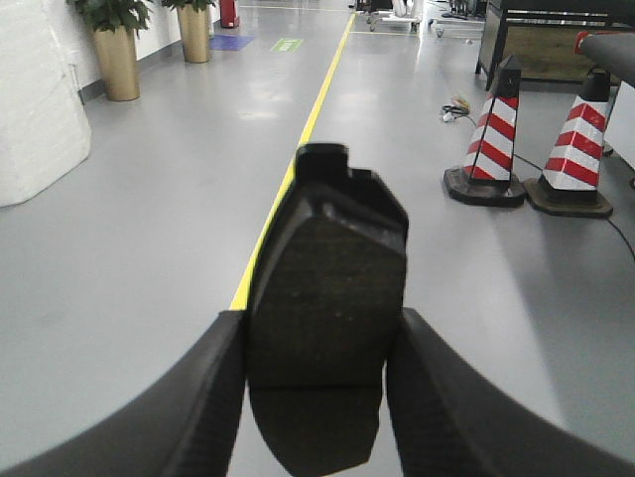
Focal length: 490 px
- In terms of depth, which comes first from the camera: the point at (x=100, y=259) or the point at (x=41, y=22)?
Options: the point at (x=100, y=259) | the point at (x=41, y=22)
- the point at (x=100, y=259)
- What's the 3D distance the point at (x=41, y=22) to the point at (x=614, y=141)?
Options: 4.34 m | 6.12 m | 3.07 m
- 3.07 m
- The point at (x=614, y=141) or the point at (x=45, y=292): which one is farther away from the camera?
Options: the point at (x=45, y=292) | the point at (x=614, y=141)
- the point at (x=614, y=141)
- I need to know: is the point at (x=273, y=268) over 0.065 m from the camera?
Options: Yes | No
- Yes
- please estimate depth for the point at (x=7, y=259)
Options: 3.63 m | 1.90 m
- 1.90 m
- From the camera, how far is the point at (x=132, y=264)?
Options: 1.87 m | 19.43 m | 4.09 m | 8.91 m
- 1.87 m
